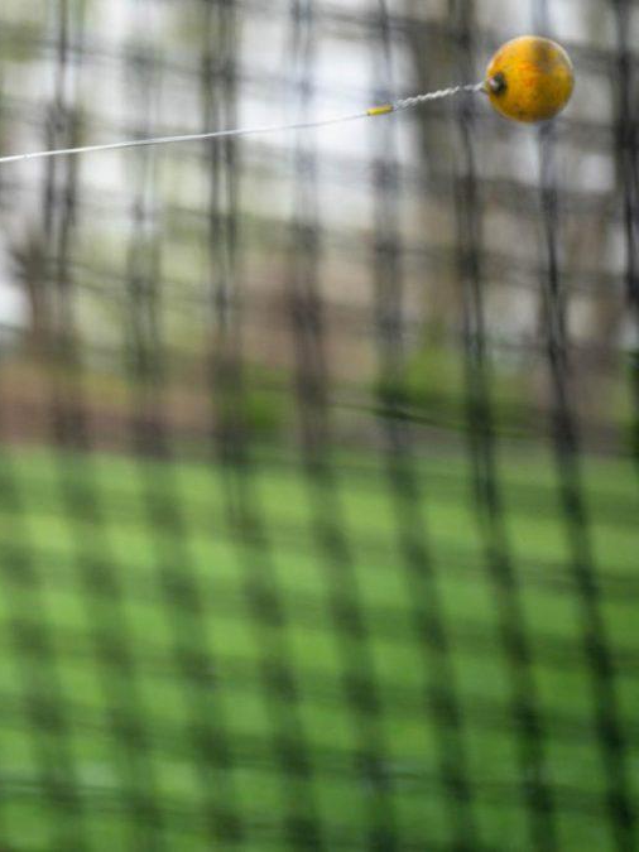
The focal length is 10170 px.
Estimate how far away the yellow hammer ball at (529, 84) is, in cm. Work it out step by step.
Opposite edges: (484, 79), (575, 79)
Real span ≈ 8.0 cm
Apparent span = 575 - 484 = 91 px
Depth = focal length · real span / apparent span = 10170 · 8.0 / 91 = 894.1 cm
